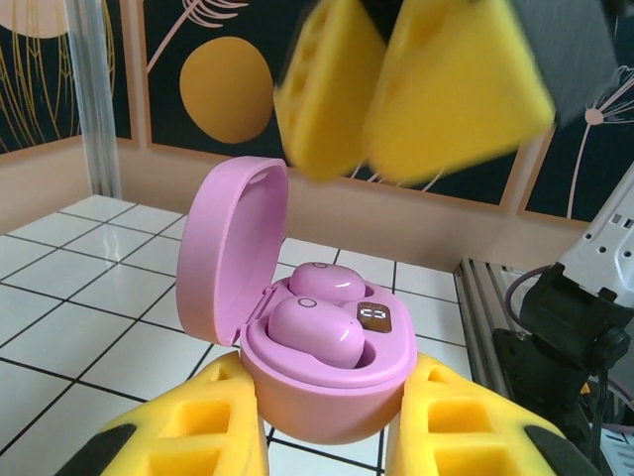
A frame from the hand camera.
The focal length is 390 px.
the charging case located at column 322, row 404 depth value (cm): 7.2
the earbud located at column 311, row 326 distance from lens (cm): 7.9
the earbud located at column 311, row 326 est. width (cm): 1.2
